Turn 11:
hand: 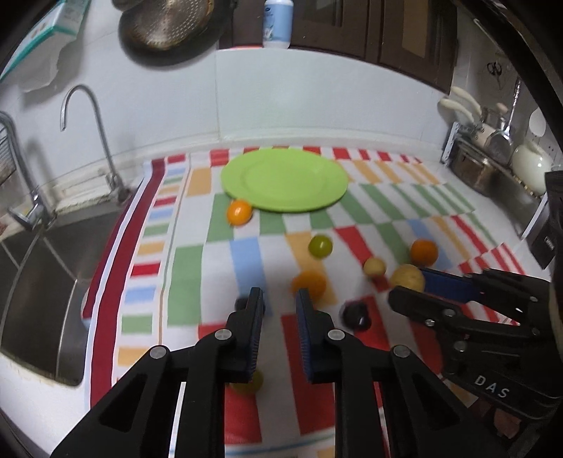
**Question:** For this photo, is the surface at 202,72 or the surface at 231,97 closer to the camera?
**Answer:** Closer: the surface at 202,72

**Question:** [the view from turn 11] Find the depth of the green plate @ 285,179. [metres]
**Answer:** It's roughly 0.373 m from the lens.

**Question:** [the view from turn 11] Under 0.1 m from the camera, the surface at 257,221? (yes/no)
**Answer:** no

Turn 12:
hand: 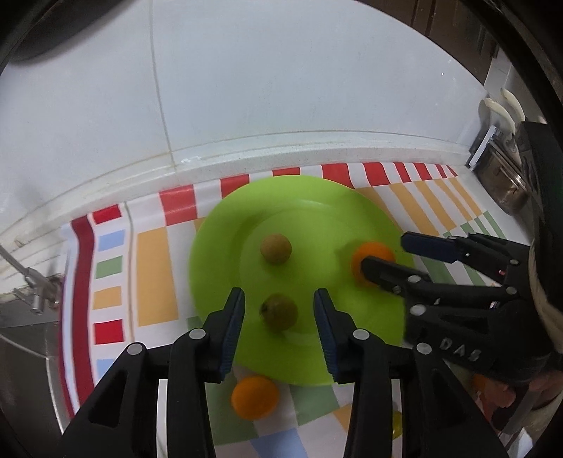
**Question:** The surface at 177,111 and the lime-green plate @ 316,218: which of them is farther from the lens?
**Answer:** The lime-green plate @ 316,218 is further.

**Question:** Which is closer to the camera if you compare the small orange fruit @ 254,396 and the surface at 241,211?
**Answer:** That's the small orange fruit @ 254,396.

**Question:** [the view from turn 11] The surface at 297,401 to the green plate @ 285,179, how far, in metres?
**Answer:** It comes to 0.333 m.

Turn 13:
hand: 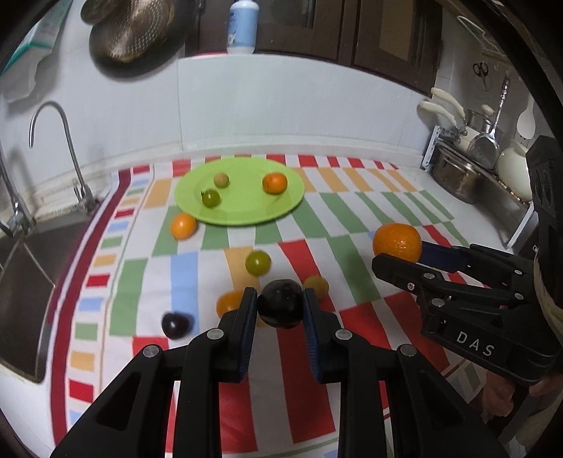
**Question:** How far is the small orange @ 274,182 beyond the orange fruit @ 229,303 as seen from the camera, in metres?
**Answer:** 0.153 m farther.

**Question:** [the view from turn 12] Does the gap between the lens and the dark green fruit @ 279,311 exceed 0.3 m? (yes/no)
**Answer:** no

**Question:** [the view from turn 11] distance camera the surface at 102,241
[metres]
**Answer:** About 0.271 m.

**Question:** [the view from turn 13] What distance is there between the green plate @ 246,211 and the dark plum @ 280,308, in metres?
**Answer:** Close to 0.227 m.

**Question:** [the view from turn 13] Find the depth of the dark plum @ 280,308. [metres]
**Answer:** Estimated at 0.108 m.

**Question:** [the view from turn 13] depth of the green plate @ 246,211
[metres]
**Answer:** Looks like 0.316 m.

